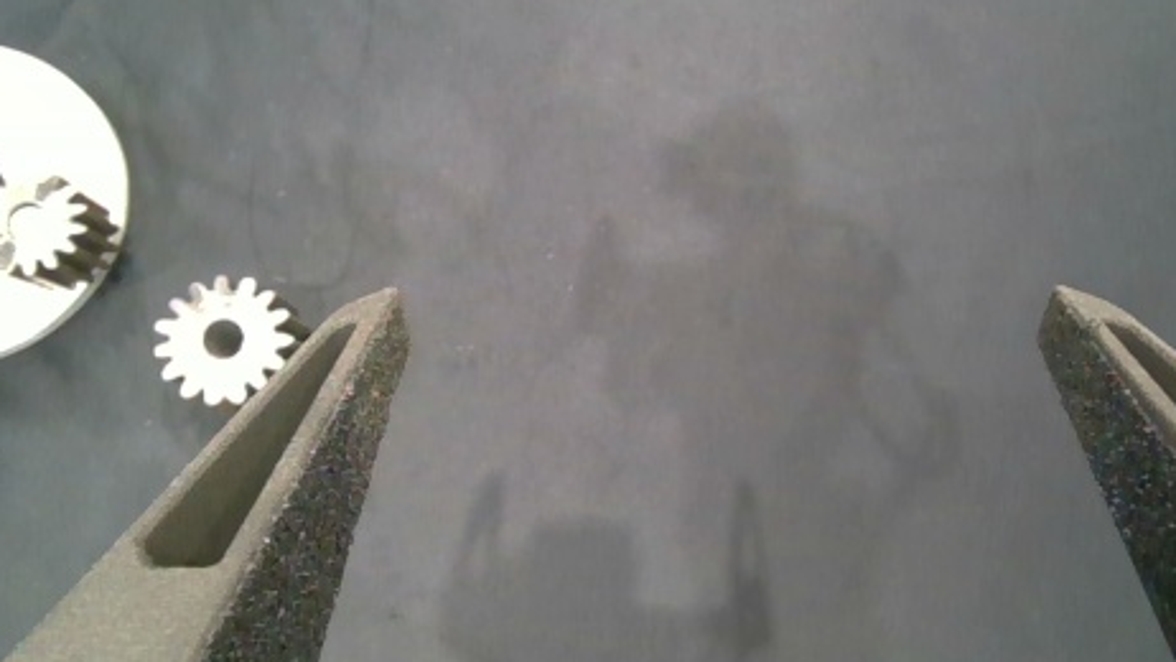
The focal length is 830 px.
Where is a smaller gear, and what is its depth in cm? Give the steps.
Location: (232, 334)
Edge pixels: (181, 386), (265, 290)
Apparent size = √((265 − 181)² + (386 − 290)²) = 128 px
True size ≈ 4.7 cm
Depth = focal length × true size / apparent size = 830 × 4.7 / 128 = 30.5 cm
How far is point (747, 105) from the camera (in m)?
0.381
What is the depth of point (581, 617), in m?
0.337
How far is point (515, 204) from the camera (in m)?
0.364
